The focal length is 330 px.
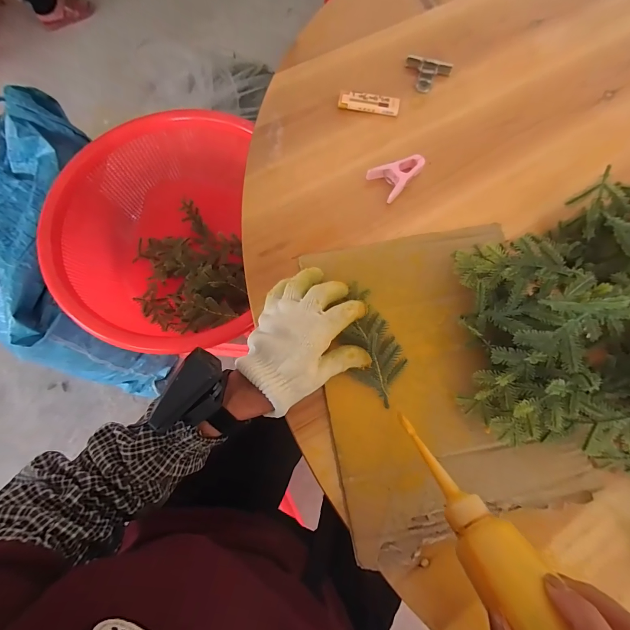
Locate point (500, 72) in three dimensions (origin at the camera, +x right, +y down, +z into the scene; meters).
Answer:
(0.259, -0.338, 0.459)

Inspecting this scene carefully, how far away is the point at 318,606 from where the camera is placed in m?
0.286

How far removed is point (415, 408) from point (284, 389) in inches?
5.25

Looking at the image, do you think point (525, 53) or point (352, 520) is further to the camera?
point (525, 53)

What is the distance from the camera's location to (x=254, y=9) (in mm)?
1600

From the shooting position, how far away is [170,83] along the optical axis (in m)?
1.145

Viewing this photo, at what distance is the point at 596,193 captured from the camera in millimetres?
359

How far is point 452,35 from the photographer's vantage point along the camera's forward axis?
1.586ft

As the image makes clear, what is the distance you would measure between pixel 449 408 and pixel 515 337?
90 mm

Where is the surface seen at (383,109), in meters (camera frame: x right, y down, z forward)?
(0.090, -0.268, 0.430)

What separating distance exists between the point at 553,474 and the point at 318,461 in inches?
8.67

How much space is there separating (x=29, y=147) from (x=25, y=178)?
0.218 feet

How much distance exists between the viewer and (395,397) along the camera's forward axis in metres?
0.329

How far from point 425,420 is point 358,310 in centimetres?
12.5

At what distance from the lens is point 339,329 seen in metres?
0.302

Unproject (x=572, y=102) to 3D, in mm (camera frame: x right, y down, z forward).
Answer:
(348, -288, 445)

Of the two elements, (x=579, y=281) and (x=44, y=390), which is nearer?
(x=579, y=281)

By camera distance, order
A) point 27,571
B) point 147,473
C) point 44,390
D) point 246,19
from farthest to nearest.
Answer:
1. point 246,19
2. point 44,390
3. point 147,473
4. point 27,571

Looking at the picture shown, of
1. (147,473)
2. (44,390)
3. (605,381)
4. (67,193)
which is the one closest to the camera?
(147,473)

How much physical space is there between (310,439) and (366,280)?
0.579 ft

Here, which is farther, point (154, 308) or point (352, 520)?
point (154, 308)

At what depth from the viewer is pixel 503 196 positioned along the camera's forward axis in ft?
1.329

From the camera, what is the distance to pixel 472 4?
503mm
